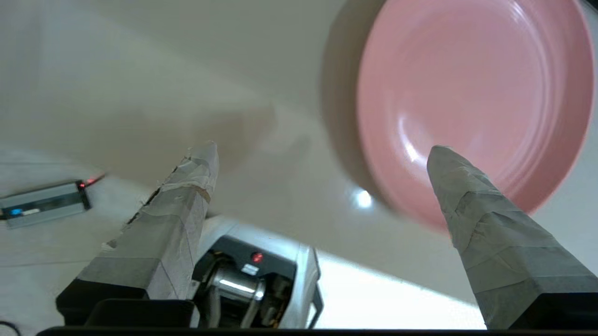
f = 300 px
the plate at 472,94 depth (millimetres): 235
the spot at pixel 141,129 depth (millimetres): 177
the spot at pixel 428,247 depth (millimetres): 246
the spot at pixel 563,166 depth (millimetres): 234
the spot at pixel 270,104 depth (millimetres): 195
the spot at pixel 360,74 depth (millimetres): 189
